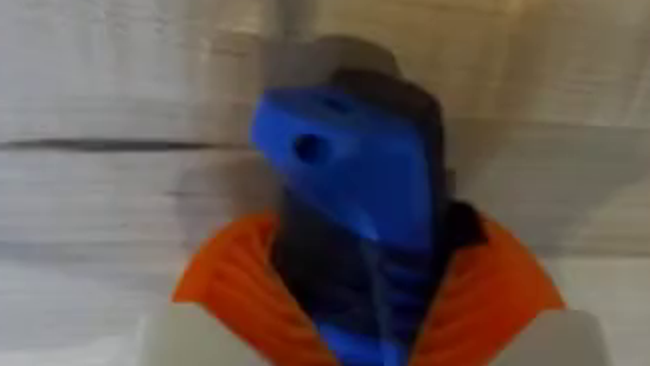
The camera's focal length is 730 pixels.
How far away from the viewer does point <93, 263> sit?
Approx. 0.197 metres
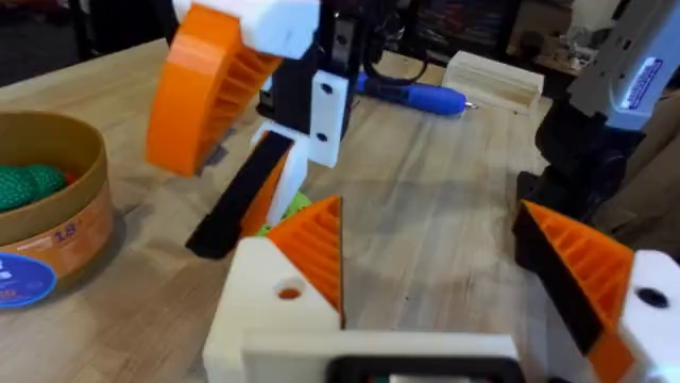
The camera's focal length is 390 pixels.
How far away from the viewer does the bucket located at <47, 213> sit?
Approx. 0.255 metres
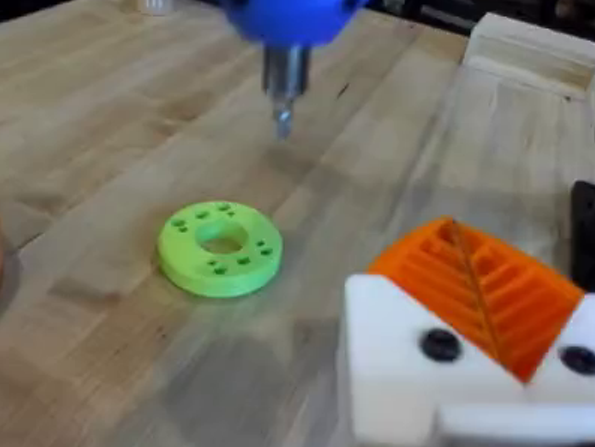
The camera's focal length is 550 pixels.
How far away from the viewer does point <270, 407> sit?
Approx. 0.319 metres
